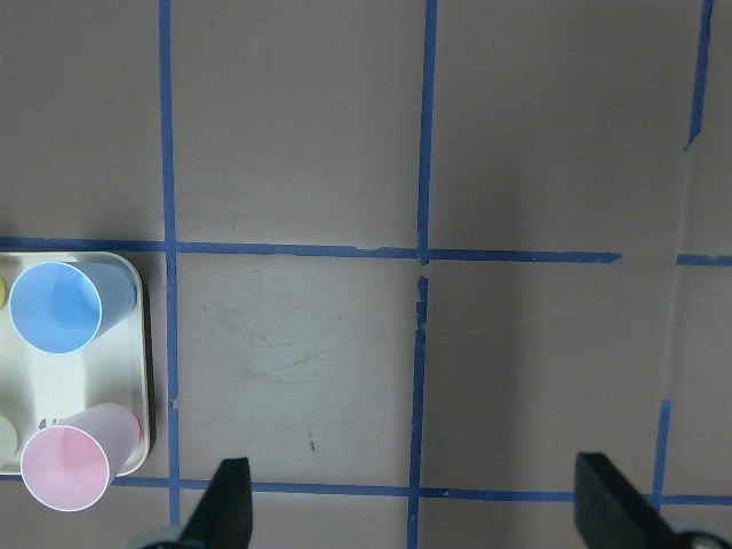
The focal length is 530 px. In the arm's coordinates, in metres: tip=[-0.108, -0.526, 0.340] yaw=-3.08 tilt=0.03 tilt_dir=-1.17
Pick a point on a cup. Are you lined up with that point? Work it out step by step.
Cup: at (74, 456)
Where the gripper would land: (389, 307)
Gap right in the image ≈ -0.287 m
Gap up in the image ≈ -0.124 m
Image right, in the arm's axes = (cos(yaw), sin(yaw)) = (cos(-3.08), sin(-3.08)) = (-0.998, -0.062)
Image up, in the arm's axes = (-sin(yaw), cos(yaw)) = (0.062, -0.998)
Move = gap right * image right + gap up * image up = -0.287 * (-0.998, -0.062) + (-0.124) * (0.062, -0.998) = (0.279, 0.142) m
New position = tip + move = (-0.108, -0.526) + (0.279, 0.142) = (0.171, -0.384) m
Distance to move = sqrt(0.279^2 + 0.142^2) = 0.313 m
Lined up (within 0.02 m)? 0.313 >= 0.02, so no
